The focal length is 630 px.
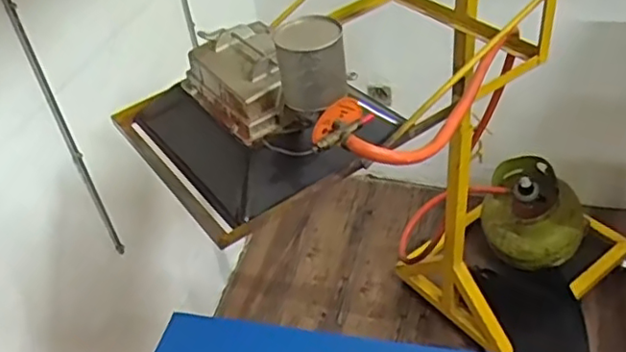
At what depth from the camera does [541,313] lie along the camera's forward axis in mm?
1632

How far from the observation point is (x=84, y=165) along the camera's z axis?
3.901 ft

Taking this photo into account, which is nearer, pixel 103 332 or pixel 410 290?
pixel 103 332

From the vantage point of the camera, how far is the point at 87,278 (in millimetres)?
1247

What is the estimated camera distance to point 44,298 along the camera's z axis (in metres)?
1.14

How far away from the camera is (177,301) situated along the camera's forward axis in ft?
5.14

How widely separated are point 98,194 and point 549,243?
1096 millimetres

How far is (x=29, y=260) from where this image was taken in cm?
110.2

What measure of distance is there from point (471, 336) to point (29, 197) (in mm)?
1133

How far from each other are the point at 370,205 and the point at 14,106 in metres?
1.30

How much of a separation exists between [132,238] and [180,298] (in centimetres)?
31.2

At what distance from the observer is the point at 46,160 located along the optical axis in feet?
3.63

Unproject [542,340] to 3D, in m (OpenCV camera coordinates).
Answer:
(0.589, 0.422, 1.604)

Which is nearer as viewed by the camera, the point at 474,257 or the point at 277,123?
the point at 277,123

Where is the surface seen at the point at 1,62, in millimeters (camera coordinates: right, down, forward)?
(-494, -179, 993)

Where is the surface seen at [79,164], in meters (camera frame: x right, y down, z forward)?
(-0.439, -0.021, 1.176)

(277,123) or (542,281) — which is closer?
(277,123)

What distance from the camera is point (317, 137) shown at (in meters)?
0.77

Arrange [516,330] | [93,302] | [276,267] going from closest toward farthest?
[93,302], [516,330], [276,267]

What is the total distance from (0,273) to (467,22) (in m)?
0.91

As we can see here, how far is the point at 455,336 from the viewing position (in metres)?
1.69

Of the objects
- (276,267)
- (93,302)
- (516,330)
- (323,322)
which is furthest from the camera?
(276,267)

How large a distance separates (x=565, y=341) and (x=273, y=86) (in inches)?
46.11
